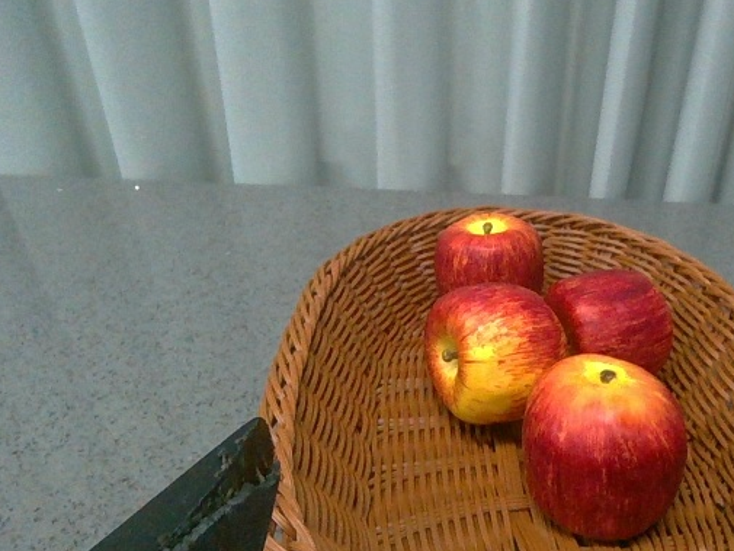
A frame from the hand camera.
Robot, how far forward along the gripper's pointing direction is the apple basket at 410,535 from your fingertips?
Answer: I'd say 0.084 m.
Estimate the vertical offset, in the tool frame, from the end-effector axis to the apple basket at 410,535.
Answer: The gripper should go 0.136 m down.
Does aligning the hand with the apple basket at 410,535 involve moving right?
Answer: Nope
